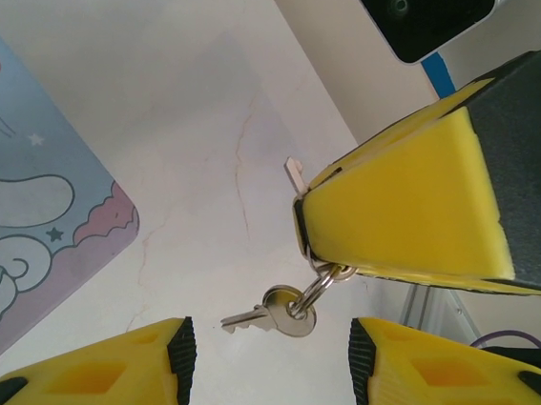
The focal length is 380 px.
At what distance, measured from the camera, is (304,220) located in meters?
0.082

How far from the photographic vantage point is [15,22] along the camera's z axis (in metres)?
0.244

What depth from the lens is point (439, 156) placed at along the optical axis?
0.239ft

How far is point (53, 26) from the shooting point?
264 millimetres

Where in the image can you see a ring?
(324, 281)

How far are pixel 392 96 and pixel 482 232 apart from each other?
55.2 cm

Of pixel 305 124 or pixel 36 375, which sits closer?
pixel 36 375

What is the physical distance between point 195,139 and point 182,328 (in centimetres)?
26.3

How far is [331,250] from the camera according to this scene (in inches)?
3.13

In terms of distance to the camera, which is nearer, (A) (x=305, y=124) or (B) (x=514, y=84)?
(B) (x=514, y=84)

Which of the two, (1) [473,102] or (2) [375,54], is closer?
(1) [473,102]

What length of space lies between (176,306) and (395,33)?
212mm

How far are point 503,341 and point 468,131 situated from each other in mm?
748

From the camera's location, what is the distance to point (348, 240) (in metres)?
0.078

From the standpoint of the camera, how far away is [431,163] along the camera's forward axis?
0.073 metres

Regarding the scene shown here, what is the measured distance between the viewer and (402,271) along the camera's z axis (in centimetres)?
7.6

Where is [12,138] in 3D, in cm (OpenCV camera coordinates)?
(-10.3, -2.6, 14.7)

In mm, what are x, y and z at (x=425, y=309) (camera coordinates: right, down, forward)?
(223, 154, 544)
